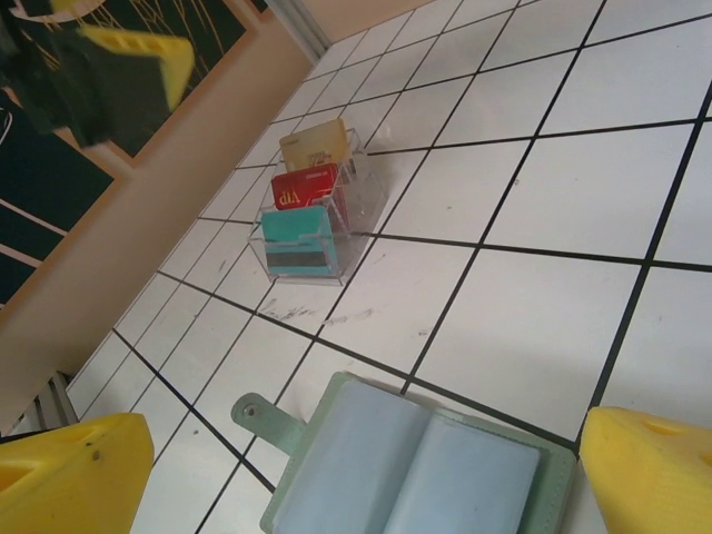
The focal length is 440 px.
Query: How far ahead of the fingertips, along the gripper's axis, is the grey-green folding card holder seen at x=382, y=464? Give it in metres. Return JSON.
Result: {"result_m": 0.094}
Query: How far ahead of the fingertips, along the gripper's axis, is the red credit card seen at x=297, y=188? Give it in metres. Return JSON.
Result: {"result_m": 0.315}
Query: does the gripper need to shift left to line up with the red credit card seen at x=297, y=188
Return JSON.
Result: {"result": true}
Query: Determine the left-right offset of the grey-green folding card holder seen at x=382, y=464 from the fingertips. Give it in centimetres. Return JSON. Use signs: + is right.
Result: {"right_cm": 1.2}
